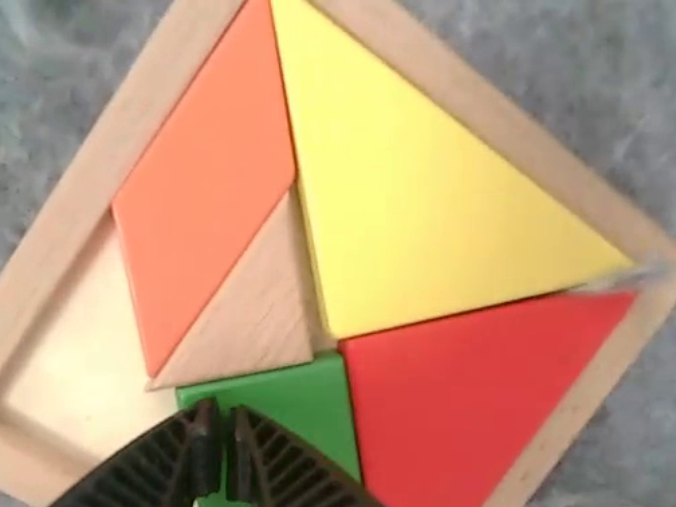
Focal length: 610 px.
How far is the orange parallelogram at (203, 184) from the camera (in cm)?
11.6
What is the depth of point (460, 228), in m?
0.123
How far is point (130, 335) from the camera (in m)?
0.127
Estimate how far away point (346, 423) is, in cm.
12.8
